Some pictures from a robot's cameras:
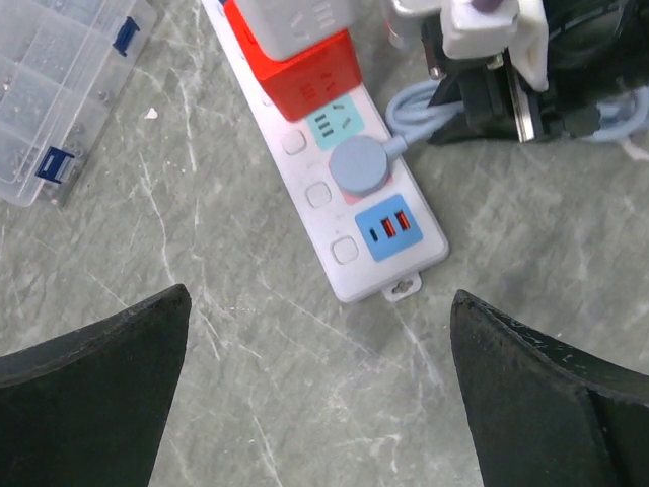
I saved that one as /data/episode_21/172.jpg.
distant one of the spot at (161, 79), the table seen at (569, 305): spot at (161, 79)
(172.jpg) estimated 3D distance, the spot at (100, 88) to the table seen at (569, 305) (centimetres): 38.9
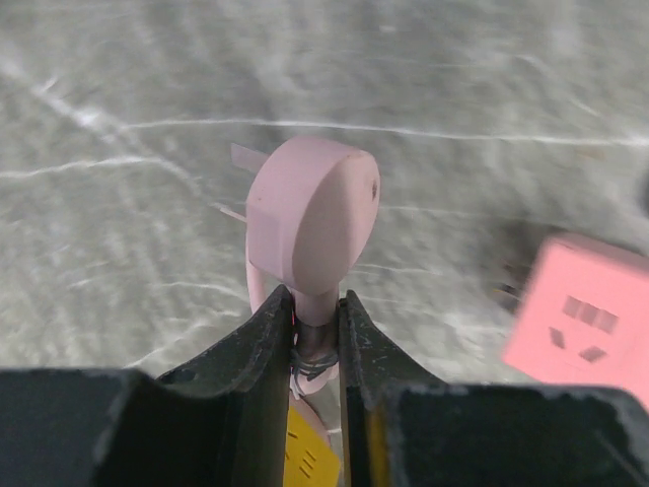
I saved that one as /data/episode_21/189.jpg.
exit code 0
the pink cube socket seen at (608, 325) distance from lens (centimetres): 16.3
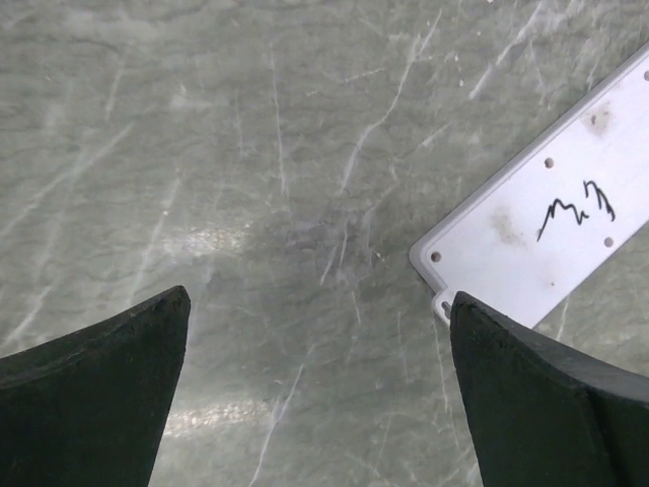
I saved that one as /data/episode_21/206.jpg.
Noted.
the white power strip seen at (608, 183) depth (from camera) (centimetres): 25.0
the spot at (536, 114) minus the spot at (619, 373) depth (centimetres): 19.9
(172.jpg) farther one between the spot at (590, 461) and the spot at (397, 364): spot at (397, 364)
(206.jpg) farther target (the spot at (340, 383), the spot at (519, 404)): spot at (340, 383)
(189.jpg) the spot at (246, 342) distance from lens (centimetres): 9.6
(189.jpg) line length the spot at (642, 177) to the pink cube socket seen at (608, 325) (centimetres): 9.0
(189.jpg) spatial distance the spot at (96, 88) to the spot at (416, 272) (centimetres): 21.4
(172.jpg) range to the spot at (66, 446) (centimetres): 8.3
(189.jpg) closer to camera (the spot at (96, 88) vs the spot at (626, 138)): spot at (626, 138)
